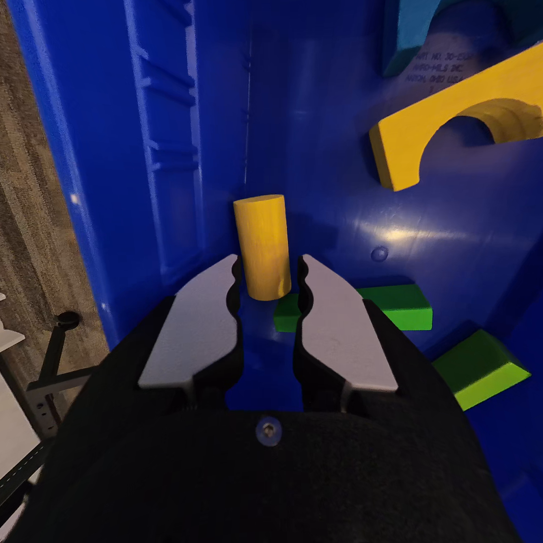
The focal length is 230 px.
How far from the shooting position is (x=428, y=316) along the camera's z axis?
4.89 inches

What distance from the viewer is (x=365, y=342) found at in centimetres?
7.5

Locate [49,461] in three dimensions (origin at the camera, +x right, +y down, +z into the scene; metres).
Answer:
(-0.046, 0.040, 0.047)

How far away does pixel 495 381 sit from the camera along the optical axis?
130 millimetres

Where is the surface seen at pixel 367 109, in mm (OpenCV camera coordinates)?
(50, -84, 118)

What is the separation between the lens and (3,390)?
6.499 feet

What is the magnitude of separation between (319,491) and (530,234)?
0.165 m

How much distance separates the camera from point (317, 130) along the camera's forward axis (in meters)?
0.127

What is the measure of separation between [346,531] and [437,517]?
0.016 metres

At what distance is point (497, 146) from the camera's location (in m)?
0.112

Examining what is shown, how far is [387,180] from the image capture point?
11.0 centimetres

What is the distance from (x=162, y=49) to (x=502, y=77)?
11.7cm

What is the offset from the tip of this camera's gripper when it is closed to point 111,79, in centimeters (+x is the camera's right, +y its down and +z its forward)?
(-4.2, -4.4, -8.3)

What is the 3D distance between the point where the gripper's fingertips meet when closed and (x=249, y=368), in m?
0.126

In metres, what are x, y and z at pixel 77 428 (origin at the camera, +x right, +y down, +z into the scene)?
(-0.045, 0.036, 0.053)

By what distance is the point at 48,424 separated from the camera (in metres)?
1.042

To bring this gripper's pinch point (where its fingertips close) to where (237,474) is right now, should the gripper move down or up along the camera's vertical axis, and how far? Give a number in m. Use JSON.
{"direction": "down", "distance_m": 0.046}

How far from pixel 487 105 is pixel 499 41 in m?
0.036

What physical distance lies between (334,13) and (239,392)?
247 mm

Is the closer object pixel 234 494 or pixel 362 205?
pixel 234 494

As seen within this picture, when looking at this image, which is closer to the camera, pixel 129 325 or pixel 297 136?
pixel 129 325

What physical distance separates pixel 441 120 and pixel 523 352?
14.5cm

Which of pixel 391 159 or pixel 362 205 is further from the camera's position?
pixel 362 205

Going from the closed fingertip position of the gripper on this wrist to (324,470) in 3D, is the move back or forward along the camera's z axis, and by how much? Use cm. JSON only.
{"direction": "back", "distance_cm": 10.0}

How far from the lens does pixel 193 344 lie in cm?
7.3

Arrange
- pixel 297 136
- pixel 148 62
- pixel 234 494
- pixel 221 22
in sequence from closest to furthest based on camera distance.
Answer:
pixel 234 494, pixel 148 62, pixel 221 22, pixel 297 136

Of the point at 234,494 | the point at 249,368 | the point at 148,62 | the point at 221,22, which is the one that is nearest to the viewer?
the point at 234,494
